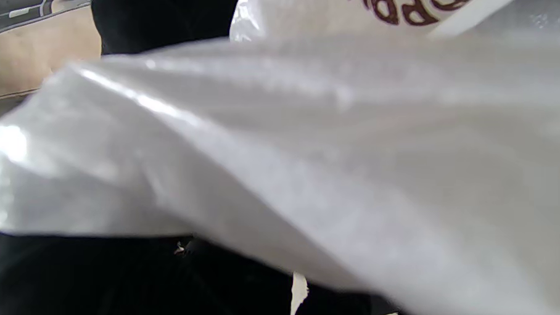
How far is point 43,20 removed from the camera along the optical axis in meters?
0.843

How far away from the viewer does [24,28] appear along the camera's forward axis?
0.838 meters

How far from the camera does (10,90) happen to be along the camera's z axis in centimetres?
78.7

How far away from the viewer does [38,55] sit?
825mm

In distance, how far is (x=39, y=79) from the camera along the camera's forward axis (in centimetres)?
81.0

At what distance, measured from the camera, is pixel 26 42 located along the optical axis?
83.1 centimetres
